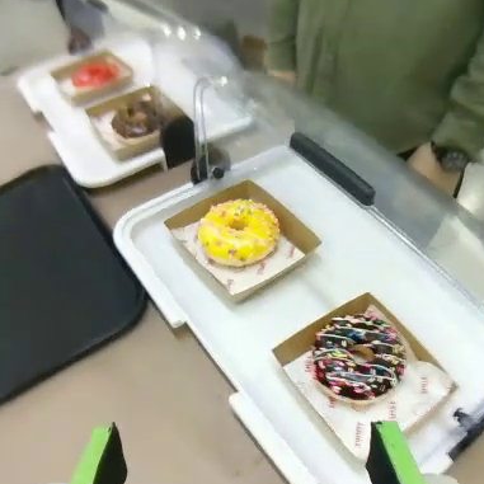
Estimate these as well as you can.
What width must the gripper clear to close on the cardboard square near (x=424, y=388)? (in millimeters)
117 millimeters

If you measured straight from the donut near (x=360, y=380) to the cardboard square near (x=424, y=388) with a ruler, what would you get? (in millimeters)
61 millimeters

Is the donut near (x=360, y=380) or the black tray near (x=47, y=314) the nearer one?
the donut

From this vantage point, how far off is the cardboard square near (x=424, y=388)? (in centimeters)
39.9 centimeters

